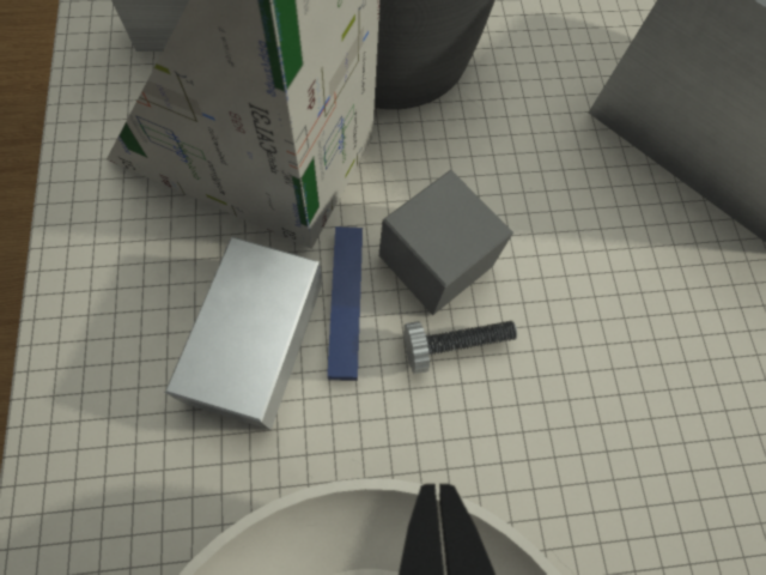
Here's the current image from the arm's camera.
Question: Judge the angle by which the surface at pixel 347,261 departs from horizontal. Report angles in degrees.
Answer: 0°

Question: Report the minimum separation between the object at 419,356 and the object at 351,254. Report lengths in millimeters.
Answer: 17 mm

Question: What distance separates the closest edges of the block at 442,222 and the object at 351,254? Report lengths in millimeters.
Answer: 7 mm

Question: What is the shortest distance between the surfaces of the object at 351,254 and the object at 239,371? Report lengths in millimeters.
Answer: 4 mm

